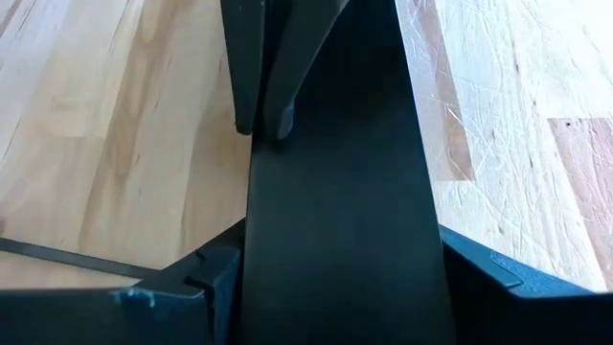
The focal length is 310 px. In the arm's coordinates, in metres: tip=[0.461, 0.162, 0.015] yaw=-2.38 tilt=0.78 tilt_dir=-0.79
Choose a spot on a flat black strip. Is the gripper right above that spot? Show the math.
Flat black strip: pixel (336, 192)
Going straight down, the gripper lands at: (336, 226)
Error right in the picture ≈ -0.002 m
Error up in the picture ≈ 0.001 m
Picture right, in the arm's axes = (cos(yaw), sin(yaw)) = (cos(-2.38), sin(-2.38)) = (-0.724, -0.690)
Picture up, in the arm's axes = (-sin(yaw), cos(yaw)) = (0.690, -0.724)
Move = error right × picture right + error up × picture up = -0.002 × (-0.724, -0.690) + 0.001 × (0.690, -0.724) = (0.002, 0.001) m
New position = tip + move = (0.461, 0.162) + (0.002, 0.001) = (0.463, 0.163) m
Distance to move = √(0.002² + 0.001²) = 0.002 m
Lined up (within 0.02 m)? 0.002 < 0.02, so yes
